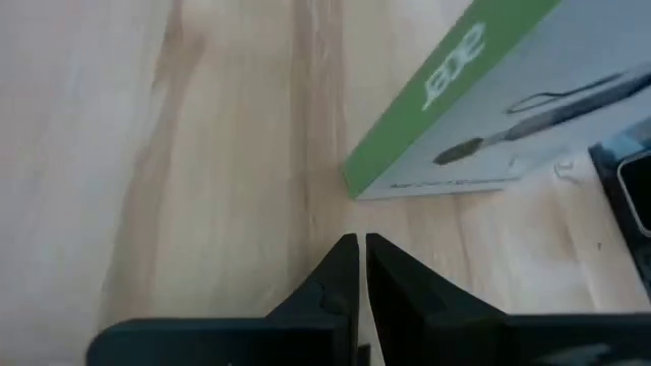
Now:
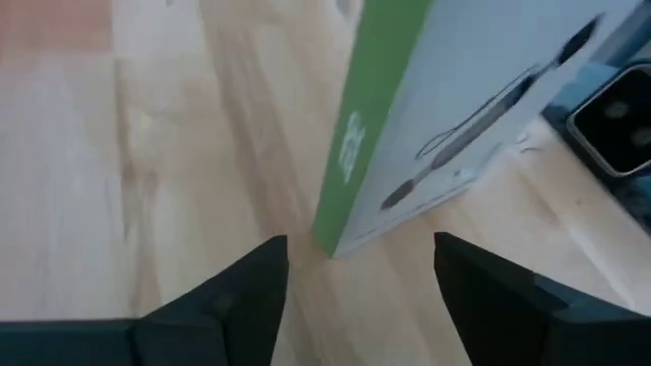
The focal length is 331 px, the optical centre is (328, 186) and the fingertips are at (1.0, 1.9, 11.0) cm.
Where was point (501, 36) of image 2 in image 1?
out of view
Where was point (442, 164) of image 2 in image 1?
[516, 138]
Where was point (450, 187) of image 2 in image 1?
[496, 175]
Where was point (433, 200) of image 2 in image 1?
[474, 183]
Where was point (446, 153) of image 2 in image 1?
[528, 125]
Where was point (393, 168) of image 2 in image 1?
[477, 114]
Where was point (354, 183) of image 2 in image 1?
[430, 114]
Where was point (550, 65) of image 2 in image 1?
out of view
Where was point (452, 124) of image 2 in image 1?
[558, 88]
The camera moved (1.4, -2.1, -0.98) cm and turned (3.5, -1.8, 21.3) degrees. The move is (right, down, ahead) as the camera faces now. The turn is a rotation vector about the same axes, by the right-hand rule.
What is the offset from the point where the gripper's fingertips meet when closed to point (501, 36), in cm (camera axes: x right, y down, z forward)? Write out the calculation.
Match in image 1: out of view, so can't triangulate
Depth ≈ 6.8 cm
Right of the camera = (x - centre x) × depth / focal length = (501 - 328) × 6.8 / 331 = 3.6 cm
Down from the camera = (y - centre y) × depth / focal length = (36 - 186) × 6.8 / 331 = -3.1 cm
From the fingertips = (right, down, depth) - fingertips = (3.6, -3.1, 6.8) - (1.0, 1.9, 11.0) = (2.6, -5.0, -4.2) cm
If I closed now, would that point be between the fingertips? no
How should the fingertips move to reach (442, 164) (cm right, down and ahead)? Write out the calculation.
Match in image 1: (516, 138)
Lens distortion: small
Corrected for the turn = (516, 138) rotated by (-3.5, 1.8, -21.3) degrees = (500, 90)
Parallax in y = 90 - 164 = -74 px
Pixels from centre = 90 - 186 = -96 px
Depth = (focal length × move down - pixels from centre × move ahead) / parallax = (331 × (-2.1) - (-96) × (-0.98)) / (-74) = (-695.1 - 94.08) / (-74) = -789.18 / (-74) = 10.7 cm
Right of the camera = (x - centre x) × depth / focal length = (442 - 328) × 10.7 / 331 = 3.7 cm
Down from the camera = (y - centre y) × depth / focal length = (164 - 186) × 10.7 / 331 = -0.7 cm
From the fingertips = (right, down, depth) - fingertips = (3.7, -0.7, 10.7) - (1.0, 1.9, 11.0) = (2.7, -2.6, -0.3) cm
If I closed now, would that point be between the fingertips? no
